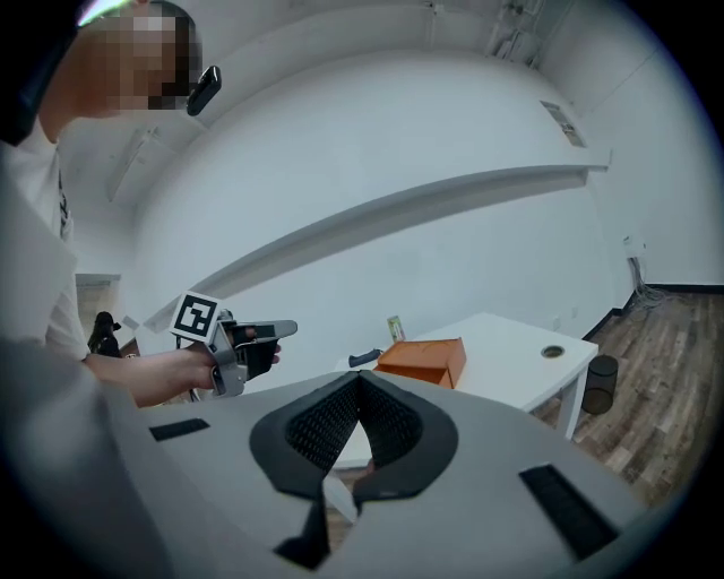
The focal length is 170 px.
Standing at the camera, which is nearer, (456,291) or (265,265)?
(456,291)

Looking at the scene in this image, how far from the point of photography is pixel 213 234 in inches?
37.05

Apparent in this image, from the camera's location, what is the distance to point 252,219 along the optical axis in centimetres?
89.3

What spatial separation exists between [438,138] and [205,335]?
1.276 meters

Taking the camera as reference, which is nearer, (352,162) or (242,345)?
(242,345)

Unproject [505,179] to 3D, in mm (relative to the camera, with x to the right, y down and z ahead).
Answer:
(982, -726, 839)

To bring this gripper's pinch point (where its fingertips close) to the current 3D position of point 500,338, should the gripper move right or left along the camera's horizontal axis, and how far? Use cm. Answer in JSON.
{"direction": "right", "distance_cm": 49.8}

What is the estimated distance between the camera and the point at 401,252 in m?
0.944

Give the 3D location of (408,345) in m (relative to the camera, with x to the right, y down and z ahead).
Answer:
(0.176, 0.216, 0.588)

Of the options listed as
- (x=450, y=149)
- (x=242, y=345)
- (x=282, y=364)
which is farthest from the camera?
(x=282, y=364)

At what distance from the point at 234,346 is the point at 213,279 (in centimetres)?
121.2

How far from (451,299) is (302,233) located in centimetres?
92.8

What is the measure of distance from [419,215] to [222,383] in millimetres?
1076

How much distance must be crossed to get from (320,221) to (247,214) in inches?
19.91

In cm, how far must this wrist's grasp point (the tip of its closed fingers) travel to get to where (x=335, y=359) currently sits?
98.4

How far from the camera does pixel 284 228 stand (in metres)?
0.862

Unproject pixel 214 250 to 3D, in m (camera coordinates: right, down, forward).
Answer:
(-0.987, -0.241, 0.938)

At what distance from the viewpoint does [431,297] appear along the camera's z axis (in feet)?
3.030

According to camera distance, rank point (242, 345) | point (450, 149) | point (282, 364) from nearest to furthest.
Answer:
point (242, 345), point (450, 149), point (282, 364)

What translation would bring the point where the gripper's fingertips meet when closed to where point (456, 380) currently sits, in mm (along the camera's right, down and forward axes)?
(262, 199, 279)

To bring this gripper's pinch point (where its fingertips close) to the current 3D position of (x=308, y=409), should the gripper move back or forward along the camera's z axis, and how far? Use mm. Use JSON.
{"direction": "back", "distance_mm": 47}

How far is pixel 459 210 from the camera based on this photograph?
2.954 ft

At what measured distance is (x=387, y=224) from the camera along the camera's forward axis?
37.47 inches

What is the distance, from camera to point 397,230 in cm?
94.5

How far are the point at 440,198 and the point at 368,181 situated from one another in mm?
457

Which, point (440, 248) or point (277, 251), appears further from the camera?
point (277, 251)

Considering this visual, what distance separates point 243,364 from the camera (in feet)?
0.720
